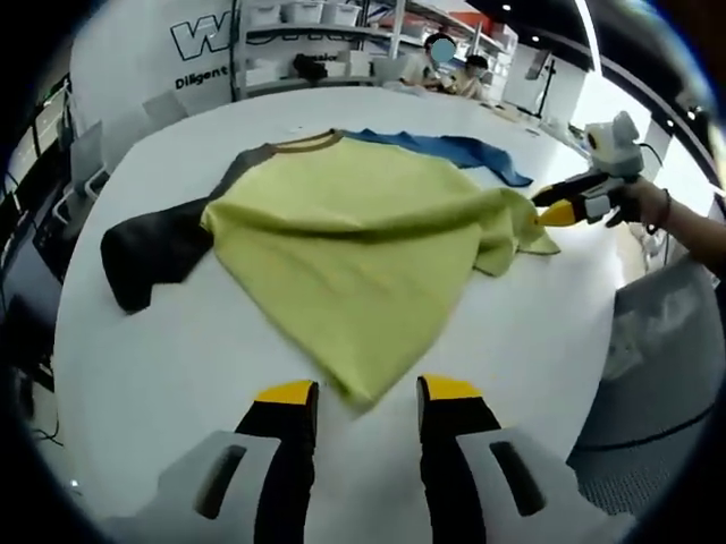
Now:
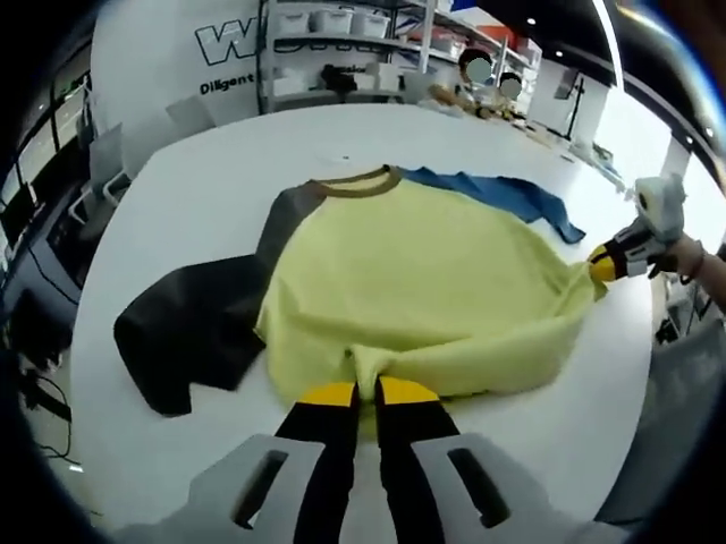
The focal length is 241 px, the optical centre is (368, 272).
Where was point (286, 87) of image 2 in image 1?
[258, 77]
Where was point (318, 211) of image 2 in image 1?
[267, 163]
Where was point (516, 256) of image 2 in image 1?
[443, 188]
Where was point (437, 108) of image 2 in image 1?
[400, 88]
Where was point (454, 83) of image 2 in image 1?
[422, 66]
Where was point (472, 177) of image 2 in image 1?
[414, 136]
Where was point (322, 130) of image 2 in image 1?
[284, 110]
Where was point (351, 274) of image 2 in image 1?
[284, 199]
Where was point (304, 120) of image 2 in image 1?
[270, 103]
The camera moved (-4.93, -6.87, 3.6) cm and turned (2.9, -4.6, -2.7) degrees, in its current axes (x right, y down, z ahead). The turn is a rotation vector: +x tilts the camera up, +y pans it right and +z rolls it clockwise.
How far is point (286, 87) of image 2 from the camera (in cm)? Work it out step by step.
Same point in image 1: (258, 77)
Lens distortion: too large to triangulate
Depth ≈ 138.2 cm
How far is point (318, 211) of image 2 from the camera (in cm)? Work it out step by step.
Same point in image 1: (267, 163)
Lens distortion: too large to triangulate
Depth ≈ 26.3 cm
